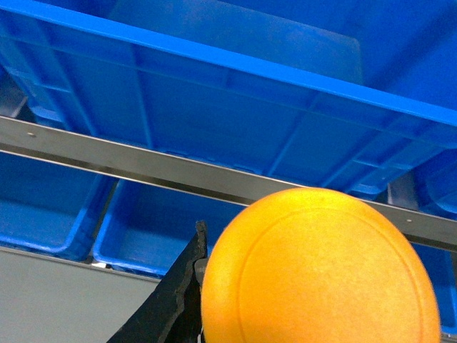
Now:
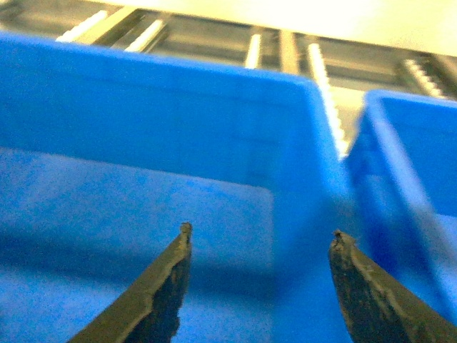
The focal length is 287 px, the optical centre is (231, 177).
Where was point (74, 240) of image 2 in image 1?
hidden
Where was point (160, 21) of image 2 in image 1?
out of view
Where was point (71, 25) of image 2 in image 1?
out of view
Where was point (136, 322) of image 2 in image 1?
on the gripper
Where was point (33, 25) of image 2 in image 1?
out of view
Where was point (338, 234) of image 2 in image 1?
on the gripper
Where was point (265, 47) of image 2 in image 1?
out of view
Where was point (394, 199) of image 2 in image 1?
out of view
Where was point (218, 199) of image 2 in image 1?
[323, 41]
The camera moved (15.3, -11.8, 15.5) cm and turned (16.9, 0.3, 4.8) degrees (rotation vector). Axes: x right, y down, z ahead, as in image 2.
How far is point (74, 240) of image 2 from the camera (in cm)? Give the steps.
In image 1: hidden, so can't triangulate
Estimated depth ≈ 31.4 cm
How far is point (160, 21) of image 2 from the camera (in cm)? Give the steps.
In image 1: out of view, so can't triangulate
Estimated depth ≈ 84.6 cm
